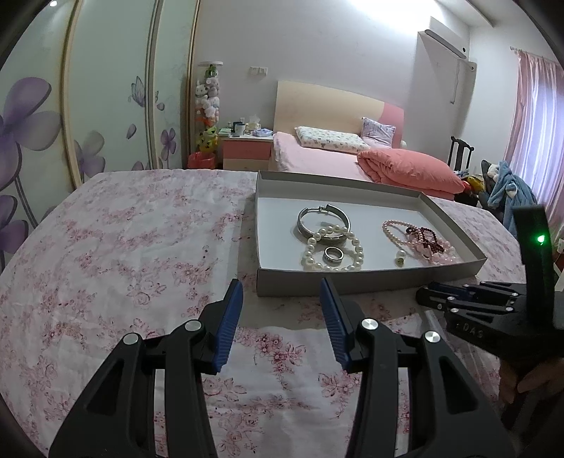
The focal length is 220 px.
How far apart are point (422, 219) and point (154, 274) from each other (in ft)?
1.394

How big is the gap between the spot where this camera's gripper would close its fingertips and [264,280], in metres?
0.044

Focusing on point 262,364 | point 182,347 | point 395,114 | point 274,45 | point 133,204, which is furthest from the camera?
point 395,114

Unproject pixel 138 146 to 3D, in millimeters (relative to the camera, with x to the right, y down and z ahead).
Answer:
(-908, -523, 1093)

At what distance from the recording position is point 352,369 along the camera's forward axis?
0.062 m

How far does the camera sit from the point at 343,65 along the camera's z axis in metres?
1.736

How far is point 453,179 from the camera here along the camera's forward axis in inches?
44.66

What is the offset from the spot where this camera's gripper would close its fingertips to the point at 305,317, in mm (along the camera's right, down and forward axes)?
(21, 40, 42)

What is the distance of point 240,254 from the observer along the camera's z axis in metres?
0.227

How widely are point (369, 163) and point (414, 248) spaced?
1.363 m

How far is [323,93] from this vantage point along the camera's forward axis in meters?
1.871

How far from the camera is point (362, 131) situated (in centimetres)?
203.8

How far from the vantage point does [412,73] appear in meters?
1.749

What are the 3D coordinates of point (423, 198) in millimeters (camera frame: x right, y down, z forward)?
(287, -62, 370)

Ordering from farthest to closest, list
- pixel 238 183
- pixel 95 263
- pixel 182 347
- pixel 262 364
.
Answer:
pixel 238 183 > pixel 95 263 > pixel 262 364 > pixel 182 347

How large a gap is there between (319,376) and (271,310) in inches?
2.72

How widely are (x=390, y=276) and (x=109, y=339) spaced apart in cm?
25.6

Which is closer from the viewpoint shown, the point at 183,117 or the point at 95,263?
the point at 95,263

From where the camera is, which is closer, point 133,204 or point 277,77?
point 133,204

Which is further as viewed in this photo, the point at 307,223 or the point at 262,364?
the point at 307,223

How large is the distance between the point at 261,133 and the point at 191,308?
2.005 meters

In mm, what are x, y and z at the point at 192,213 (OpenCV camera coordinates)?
(-120, -21, 277)

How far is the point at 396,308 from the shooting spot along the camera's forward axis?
0.606 ft

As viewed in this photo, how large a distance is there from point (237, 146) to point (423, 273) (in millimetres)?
1924

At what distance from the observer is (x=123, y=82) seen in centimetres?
73.8

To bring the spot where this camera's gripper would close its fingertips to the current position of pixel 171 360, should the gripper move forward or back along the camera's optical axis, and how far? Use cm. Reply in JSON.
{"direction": "back", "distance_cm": 7.6}

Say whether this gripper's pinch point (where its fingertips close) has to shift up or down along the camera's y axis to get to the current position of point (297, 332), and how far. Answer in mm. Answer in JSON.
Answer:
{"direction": "down", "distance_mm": 48}
